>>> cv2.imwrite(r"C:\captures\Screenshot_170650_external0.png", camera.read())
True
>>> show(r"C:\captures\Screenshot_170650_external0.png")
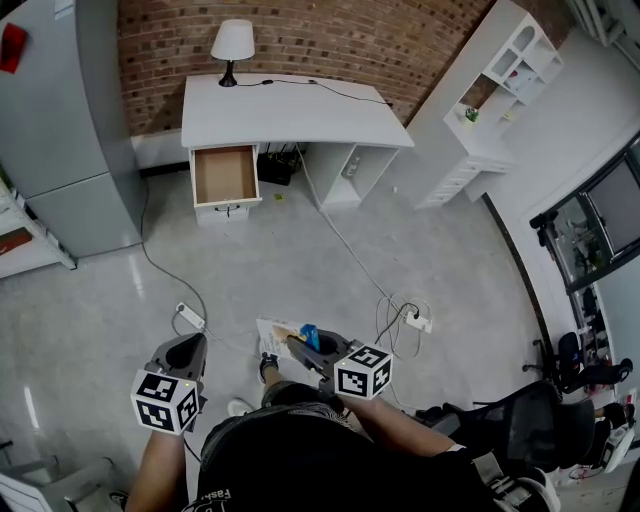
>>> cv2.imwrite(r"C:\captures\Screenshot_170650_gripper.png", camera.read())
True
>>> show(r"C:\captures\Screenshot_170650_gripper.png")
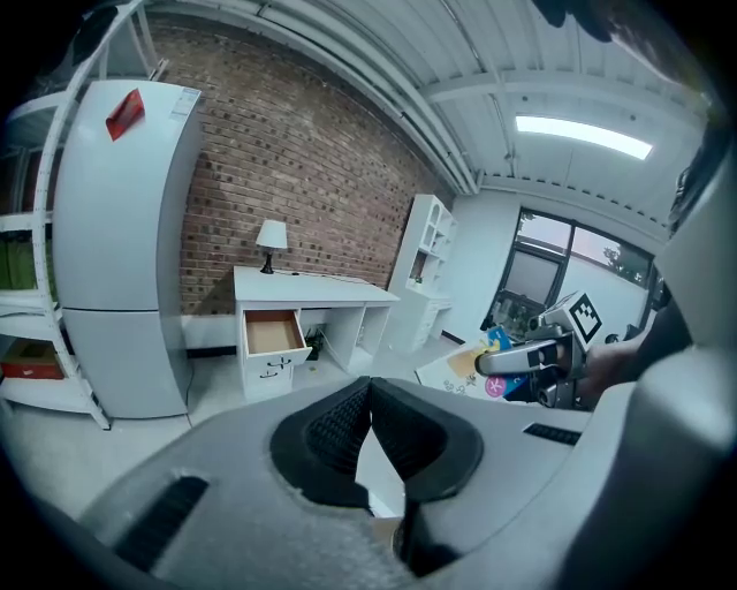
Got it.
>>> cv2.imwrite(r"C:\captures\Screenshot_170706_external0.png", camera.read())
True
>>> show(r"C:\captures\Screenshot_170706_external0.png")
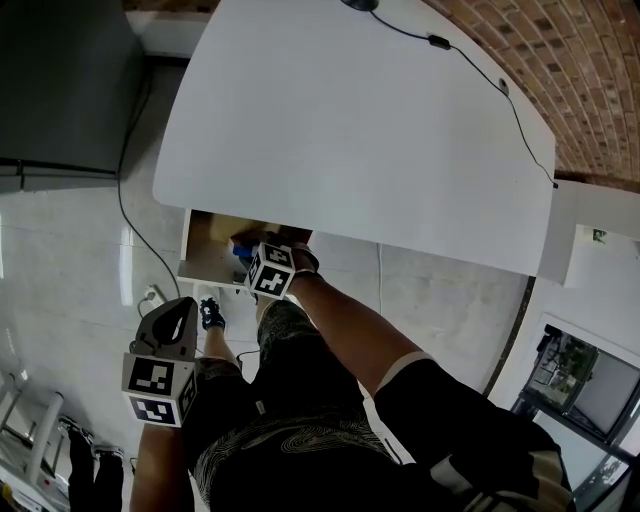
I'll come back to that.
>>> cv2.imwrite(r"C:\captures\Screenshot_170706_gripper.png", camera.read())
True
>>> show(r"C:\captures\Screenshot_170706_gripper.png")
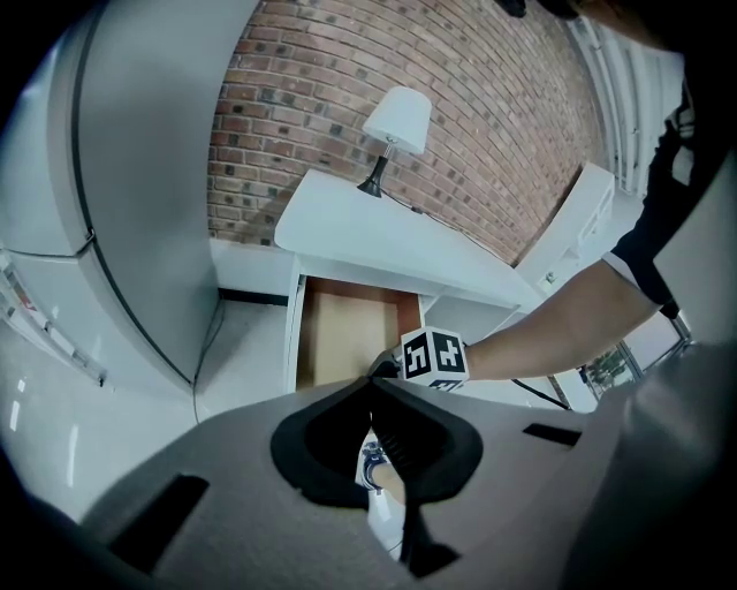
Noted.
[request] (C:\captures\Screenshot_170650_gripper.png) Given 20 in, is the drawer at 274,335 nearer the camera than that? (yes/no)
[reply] No
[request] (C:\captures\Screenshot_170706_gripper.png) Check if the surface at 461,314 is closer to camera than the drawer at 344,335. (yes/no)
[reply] No
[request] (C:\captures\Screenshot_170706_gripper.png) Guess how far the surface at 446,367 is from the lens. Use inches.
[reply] Its depth is about 7.5 in.
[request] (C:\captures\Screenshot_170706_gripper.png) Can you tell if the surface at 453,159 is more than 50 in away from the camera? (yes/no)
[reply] No
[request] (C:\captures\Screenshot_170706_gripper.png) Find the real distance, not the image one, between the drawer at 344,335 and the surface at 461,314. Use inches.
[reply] I'd say 28.5 in.
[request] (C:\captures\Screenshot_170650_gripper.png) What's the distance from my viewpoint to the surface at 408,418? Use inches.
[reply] I'd say 2.6 in.
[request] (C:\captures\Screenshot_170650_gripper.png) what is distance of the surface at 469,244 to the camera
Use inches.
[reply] I'd say 106.3 in.
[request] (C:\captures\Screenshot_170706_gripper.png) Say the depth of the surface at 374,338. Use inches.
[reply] Its depth is about 18.1 in.
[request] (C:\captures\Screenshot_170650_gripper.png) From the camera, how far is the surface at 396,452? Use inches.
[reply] 2.8 in, roughly.
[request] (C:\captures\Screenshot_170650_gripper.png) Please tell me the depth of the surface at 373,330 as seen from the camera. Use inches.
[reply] It's about 67.3 in away.
